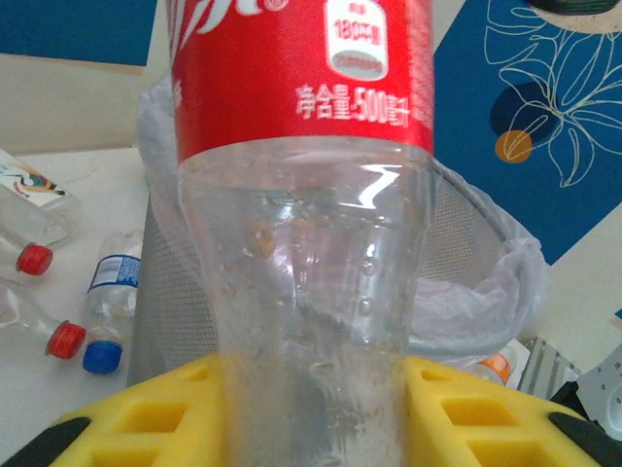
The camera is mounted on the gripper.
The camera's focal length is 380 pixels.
Which has more distance from the camera: point (509, 255) or point (197, 410)?
[A] point (509, 255) [B] point (197, 410)
A
So how far away from us is point (575, 349) in this picture?
[A] 36.3 cm [B] 71.5 cm [C] 18.5 cm [D] 140.6 cm
B
how far is it point (17, 51) to point (150, 17)
[A] 38.8 cm [B] 18.0 cm [C] 83.3 cm
B
What is the distance between point (502, 258) and point (228, 112), measured point to point?
[A] 10.6 cm [B] 23.4 cm
B
How much distance separates the camera from point (17, 51)?
[A] 33.0 cm [B] 68.5 cm [C] 47.6 cm [D] 23.0 cm
C
